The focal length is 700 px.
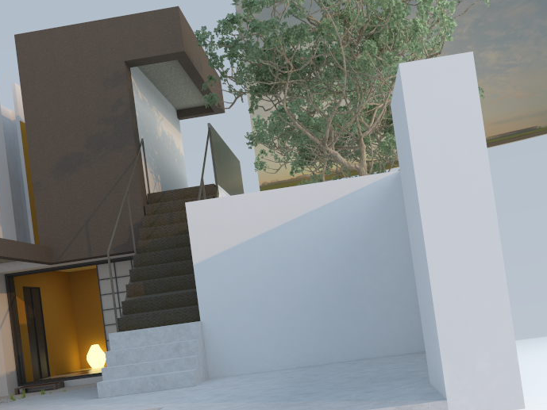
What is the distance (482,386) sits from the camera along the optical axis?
14.5 ft

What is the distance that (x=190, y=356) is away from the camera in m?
8.20

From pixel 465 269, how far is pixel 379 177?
4.26 metres

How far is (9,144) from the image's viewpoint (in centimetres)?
1500

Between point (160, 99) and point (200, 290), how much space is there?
5.95 m

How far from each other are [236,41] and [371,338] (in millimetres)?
4687

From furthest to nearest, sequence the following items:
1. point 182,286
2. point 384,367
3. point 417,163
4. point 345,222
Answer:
point 182,286 > point 345,222 > point 384,367 > point 417,163

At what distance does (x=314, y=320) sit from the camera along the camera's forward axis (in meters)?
8.56

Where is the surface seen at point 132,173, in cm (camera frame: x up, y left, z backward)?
(47, 215, -1086)

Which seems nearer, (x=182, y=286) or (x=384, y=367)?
(x=384, y=367)

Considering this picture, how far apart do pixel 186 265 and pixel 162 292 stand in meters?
0.53

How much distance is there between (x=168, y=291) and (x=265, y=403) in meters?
4.24

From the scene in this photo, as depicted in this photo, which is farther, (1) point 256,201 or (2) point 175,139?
(2) point 175,139

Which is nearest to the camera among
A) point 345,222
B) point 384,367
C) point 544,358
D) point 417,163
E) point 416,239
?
point 417,163

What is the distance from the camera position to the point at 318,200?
8.76 meters

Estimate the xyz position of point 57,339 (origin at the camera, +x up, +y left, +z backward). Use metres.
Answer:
(-2.64, 4.24, -13.62)

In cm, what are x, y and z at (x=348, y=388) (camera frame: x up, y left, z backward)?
(-153, -62, -571)

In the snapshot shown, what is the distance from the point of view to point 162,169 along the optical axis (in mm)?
12922

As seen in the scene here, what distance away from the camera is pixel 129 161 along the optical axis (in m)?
11.3

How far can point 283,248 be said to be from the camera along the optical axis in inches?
344

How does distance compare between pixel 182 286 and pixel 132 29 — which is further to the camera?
pixel 132 29

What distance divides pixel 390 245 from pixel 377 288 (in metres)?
0.55

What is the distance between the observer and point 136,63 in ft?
38.5
